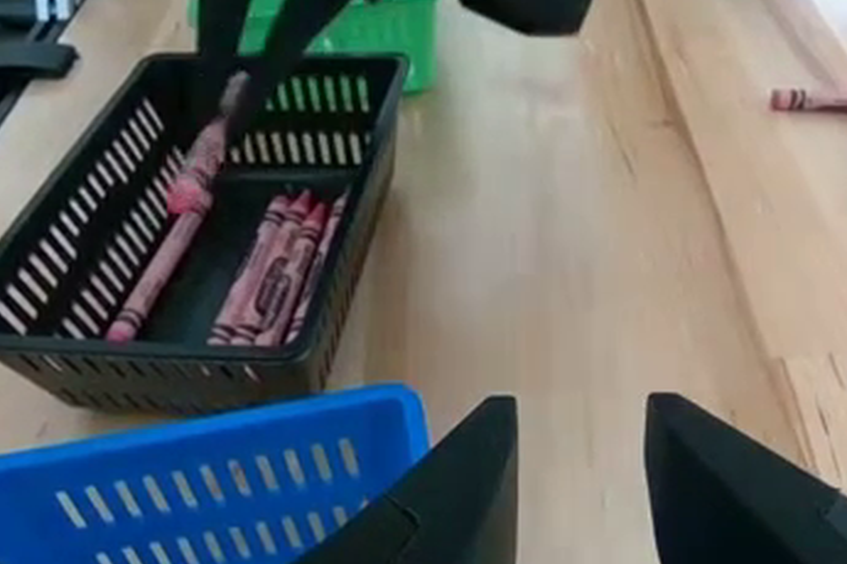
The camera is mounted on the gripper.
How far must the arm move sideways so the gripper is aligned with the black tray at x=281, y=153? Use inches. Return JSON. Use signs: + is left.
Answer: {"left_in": 4.4}
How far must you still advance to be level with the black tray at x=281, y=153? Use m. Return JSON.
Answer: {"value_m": 0.245}
